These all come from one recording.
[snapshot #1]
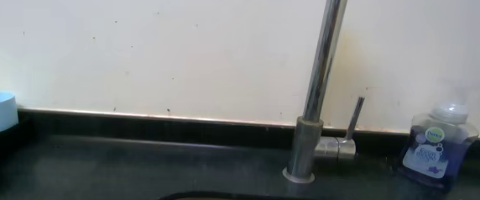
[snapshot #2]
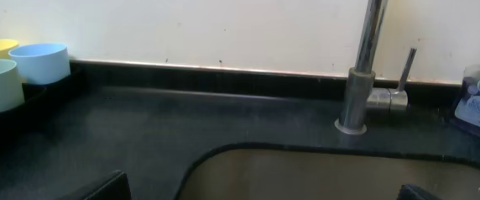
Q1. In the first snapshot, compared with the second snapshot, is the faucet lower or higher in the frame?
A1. Lower.

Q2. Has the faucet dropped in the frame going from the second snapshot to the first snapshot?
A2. Yes.

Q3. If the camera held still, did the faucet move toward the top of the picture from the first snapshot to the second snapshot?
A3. Yes.

